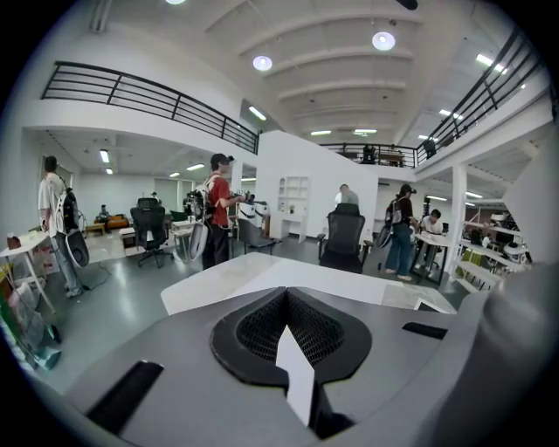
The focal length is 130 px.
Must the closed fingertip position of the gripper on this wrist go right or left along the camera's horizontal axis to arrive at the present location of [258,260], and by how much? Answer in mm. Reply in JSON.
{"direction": "left", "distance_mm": 156}

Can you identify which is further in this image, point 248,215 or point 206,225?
point 248,215

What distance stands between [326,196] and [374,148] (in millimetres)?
2977

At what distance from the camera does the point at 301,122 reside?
570.2cm

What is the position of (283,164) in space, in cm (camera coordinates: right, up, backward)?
(1.7, 176.7, -379.1)

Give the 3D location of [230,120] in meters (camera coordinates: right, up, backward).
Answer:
(-1.519, 2.949, -3.102)

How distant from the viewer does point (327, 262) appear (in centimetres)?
143.3

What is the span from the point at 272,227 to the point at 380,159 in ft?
14.46

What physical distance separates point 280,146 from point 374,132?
512.0 centimetres

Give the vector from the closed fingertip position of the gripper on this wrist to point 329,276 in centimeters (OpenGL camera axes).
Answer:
(23.1, -22.0, -51.6)

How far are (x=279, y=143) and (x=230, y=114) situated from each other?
179.7cm

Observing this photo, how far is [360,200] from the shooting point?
307.9 cm

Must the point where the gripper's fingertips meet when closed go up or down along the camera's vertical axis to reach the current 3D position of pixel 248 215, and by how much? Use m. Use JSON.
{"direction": "up", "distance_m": 0.255}

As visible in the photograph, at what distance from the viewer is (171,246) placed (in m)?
2.37

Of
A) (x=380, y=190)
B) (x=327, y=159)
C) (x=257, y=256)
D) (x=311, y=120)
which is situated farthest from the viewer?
(x=311, y=120)

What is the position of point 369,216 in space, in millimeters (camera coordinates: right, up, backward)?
(2221, 153, -3021)

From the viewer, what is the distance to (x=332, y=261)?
4.819 feet

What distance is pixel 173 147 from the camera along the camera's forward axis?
2.46 meters

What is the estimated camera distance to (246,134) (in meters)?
3.83

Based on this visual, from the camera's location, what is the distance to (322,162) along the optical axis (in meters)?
3.33

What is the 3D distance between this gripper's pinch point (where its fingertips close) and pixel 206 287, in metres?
0.52

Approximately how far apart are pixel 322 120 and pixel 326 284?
7.31 m

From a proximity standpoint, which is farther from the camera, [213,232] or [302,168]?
[302,168]

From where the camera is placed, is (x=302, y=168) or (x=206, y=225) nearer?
(x=206, y=225)

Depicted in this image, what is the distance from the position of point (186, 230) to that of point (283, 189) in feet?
9.00

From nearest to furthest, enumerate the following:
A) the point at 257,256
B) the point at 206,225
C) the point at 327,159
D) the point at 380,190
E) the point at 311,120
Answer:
the point at 257,256, the point at 206,225, the point at 327,159, the point at 380,190, the point at 311,120

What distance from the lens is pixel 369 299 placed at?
0.44m
